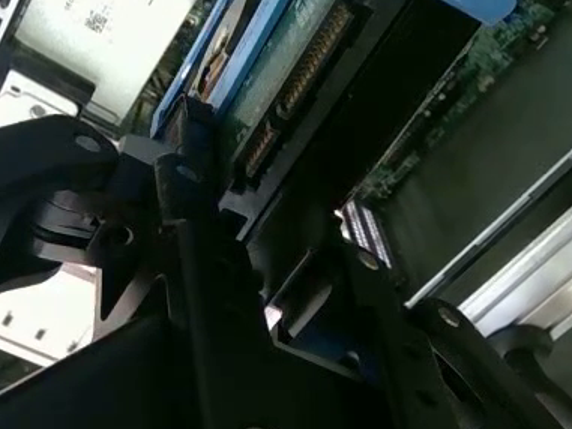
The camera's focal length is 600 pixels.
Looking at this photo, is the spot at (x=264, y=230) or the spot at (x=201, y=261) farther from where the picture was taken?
the spot at (x=264, y=230)
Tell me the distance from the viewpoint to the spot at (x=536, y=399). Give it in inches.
4.4 in
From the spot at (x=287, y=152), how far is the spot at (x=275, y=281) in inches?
1.2 in
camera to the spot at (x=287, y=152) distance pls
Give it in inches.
4.9 in
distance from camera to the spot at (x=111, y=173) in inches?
4.3 in
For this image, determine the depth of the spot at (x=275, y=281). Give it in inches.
5.2 in
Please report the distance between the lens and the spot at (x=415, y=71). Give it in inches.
4.5 in
